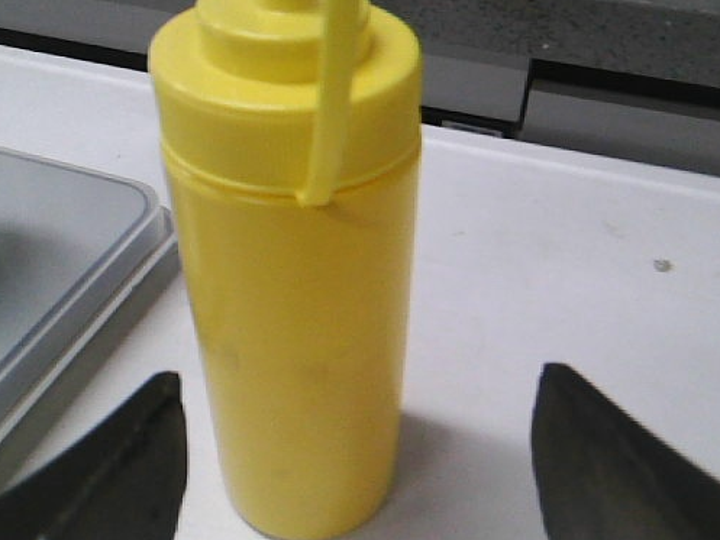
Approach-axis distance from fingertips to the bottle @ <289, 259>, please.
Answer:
4.8 centimeters or so.
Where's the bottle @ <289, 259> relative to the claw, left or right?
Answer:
Should be left.
